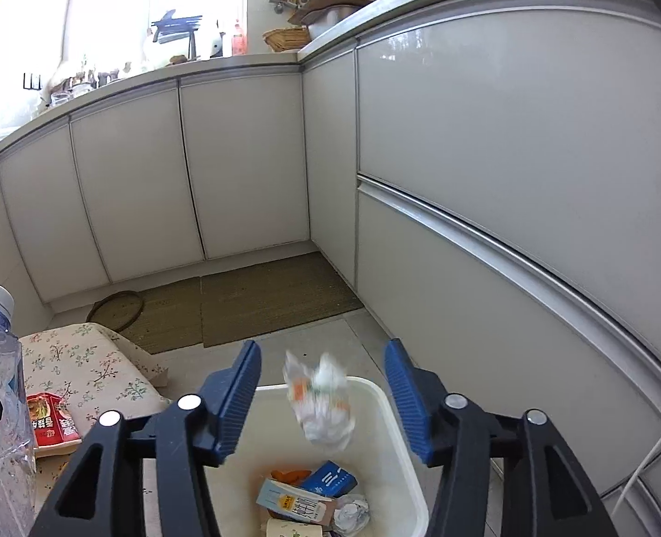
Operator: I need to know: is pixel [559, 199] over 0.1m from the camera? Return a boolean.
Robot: true
